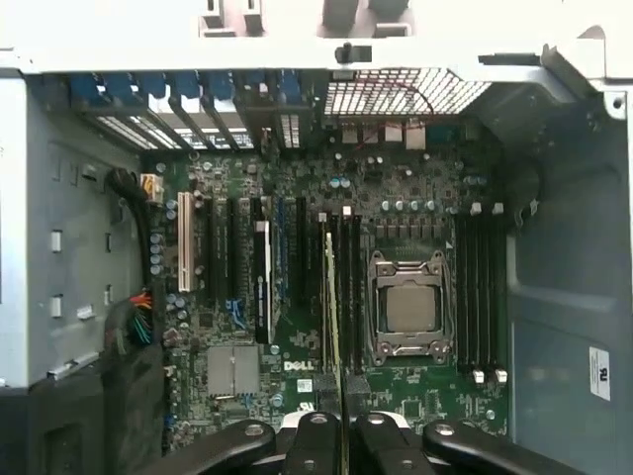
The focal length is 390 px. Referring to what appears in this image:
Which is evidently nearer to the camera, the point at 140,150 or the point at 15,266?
the point at 15,266

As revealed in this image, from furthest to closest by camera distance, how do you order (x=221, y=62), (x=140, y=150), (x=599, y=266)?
(x=140, y=150), (x=599, y=266), (x=221, y=62)

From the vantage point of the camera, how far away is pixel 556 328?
291mm

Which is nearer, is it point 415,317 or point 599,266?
point 599,266

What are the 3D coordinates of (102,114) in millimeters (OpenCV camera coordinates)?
(-137, -83, 251)

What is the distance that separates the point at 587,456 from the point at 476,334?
11.8 centimetres

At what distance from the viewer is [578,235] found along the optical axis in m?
0.269

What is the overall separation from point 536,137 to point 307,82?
0.178 m

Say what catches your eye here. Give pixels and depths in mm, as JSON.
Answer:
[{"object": "CPU socket", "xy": [409, 308], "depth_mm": 349}]

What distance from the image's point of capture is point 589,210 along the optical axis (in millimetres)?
255

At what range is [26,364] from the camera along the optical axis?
0.205 meters

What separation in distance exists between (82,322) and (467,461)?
247mm

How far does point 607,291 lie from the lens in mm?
238

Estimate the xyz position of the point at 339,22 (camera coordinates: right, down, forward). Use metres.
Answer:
(0.024, -0.209, 0.369)

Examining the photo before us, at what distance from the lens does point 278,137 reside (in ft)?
1.018

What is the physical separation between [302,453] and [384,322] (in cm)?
26.3

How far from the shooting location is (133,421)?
26.8 cm

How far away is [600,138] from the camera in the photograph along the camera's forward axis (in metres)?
0.239
